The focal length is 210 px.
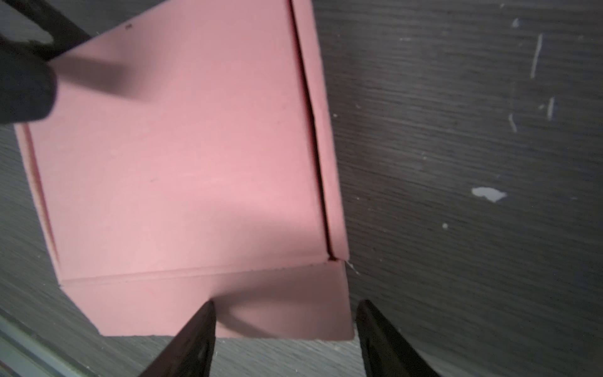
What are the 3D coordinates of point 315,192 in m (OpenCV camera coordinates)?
(0.010, 0.001, 0.075)

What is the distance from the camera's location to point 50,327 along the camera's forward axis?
185 mm

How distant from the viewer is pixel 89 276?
0.108 m

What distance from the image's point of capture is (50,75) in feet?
0.208

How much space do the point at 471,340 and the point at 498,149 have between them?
0.282ft

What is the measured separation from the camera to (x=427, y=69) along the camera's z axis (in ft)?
0.327

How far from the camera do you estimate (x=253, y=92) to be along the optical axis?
76mm

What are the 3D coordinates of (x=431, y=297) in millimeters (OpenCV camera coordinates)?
(72, 50, 106)

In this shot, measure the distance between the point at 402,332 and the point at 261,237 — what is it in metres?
0.092

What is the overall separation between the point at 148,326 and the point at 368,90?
15.9cm

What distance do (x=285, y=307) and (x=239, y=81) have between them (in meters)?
0.084

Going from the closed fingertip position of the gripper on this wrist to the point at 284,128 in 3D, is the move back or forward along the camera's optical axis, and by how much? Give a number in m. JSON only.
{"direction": "back", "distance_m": 0.020}

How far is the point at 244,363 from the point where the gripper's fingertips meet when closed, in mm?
73

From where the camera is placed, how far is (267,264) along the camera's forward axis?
0.271 feet

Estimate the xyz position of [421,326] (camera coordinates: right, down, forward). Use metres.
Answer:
(0.068, 0.065, 0.108)

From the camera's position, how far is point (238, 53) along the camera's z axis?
7.6cm

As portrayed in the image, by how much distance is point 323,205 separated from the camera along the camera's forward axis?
7.6 centimetres

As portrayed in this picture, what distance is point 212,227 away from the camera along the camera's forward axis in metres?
0.086

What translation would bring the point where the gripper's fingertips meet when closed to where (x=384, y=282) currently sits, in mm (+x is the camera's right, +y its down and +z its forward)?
(52, -5, 17)

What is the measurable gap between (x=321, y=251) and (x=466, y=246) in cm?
7.7

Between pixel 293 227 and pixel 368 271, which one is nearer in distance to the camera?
pixel 293 227

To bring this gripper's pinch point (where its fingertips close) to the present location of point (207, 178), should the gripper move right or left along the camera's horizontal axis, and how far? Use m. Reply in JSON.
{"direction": "left", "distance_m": 0.031}

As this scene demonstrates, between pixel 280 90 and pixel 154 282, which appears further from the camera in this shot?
pixel 154 282

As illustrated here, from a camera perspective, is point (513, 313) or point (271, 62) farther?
point (513, 313)
